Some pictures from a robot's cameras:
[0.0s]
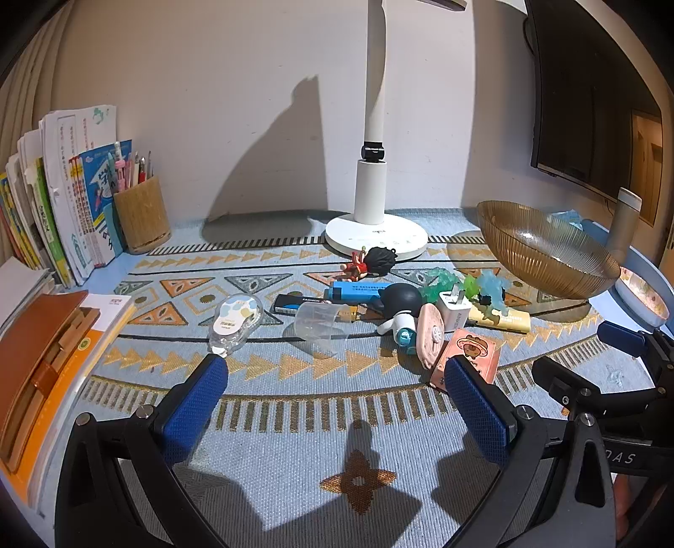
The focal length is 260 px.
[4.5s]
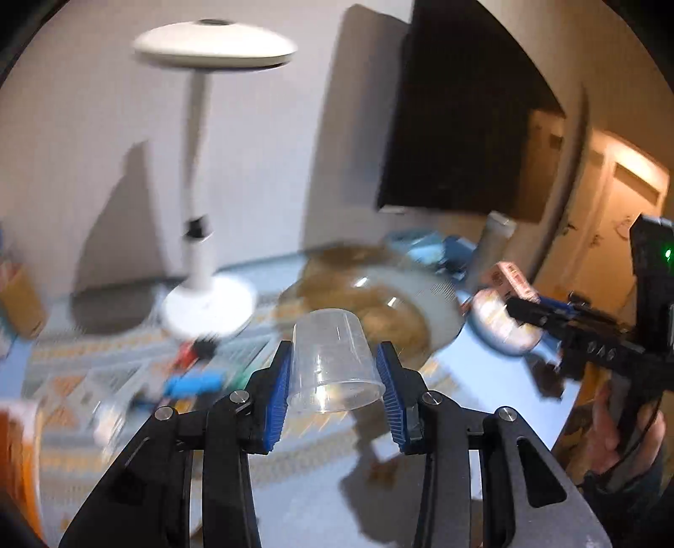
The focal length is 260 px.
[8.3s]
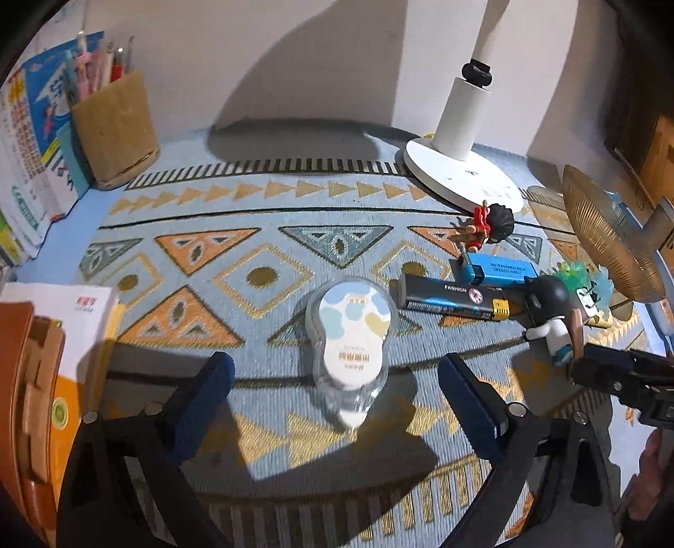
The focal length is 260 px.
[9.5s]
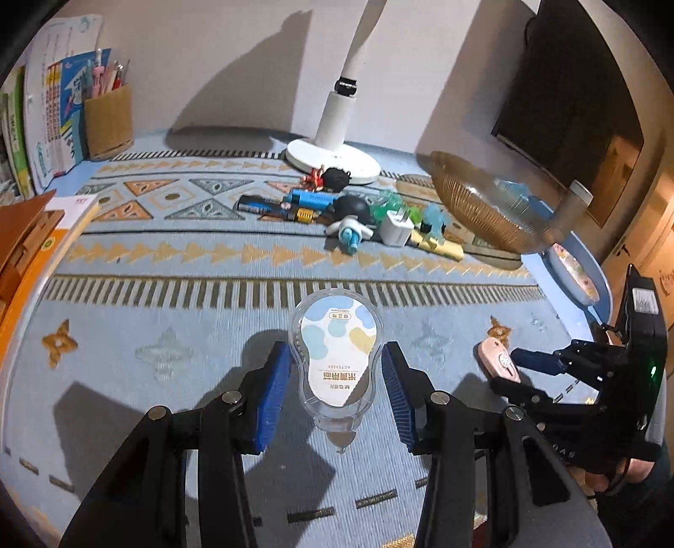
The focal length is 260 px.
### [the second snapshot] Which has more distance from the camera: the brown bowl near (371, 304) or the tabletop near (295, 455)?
brown bowl

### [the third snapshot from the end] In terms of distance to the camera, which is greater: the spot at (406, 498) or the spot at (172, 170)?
spot at (172, 170)

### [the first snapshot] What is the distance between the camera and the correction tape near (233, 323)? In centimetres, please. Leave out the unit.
21.2

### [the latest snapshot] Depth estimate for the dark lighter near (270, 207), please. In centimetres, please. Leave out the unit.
25.2

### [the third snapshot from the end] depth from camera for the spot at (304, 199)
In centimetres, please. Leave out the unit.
47.4

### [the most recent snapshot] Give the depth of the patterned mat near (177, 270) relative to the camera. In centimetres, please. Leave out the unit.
18.1

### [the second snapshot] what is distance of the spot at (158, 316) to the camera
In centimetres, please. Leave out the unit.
35.2

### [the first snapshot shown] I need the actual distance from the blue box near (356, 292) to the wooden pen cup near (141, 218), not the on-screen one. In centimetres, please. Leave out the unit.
38.0

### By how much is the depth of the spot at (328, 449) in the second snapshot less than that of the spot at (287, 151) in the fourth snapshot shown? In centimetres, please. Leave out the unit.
11.3

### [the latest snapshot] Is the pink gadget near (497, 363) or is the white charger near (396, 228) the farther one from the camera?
white charger

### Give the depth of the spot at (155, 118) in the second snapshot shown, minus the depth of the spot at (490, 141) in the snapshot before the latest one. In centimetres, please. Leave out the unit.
-5.4

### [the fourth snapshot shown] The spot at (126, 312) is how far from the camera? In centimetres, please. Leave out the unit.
14.3

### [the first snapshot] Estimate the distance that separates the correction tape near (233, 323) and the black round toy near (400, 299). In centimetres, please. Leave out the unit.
14.8

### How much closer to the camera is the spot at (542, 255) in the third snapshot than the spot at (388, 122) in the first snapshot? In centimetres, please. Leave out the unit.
17.4

